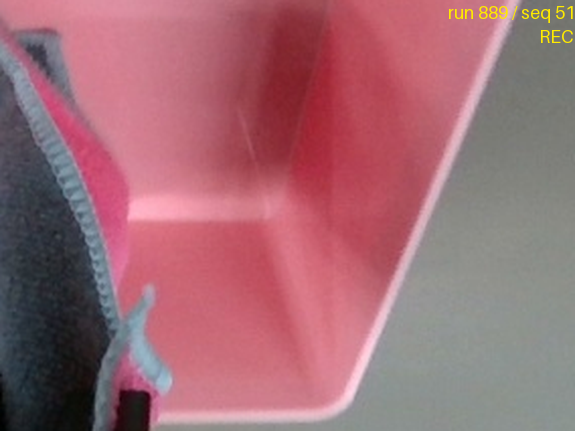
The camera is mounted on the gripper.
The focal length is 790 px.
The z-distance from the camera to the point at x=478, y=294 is 17.7 inches.
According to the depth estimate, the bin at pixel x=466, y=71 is 8.5 inches from the camera.
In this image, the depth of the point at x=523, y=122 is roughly 14.4 inches.
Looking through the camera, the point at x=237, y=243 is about 14.4 inches away.
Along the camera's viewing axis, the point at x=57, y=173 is 6.6 inches out.
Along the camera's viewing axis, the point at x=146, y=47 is 11.8 inches out.
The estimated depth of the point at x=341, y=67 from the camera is 11.7 inches.
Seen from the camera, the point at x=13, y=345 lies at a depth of 6.4 inches.
